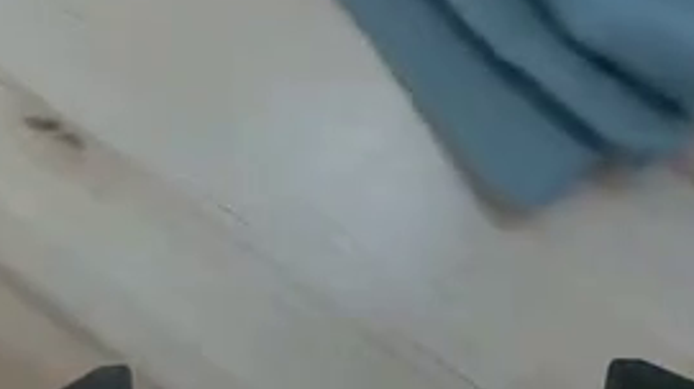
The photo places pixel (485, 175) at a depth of 136 mm.
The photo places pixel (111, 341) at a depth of 131 mm.
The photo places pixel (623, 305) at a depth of 132 mm.
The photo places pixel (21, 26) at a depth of 144 mm.
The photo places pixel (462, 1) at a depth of 138 mm.
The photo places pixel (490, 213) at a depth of 135 mm.
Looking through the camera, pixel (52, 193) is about 137 mm away.
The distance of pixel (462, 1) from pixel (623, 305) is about 55 mm.
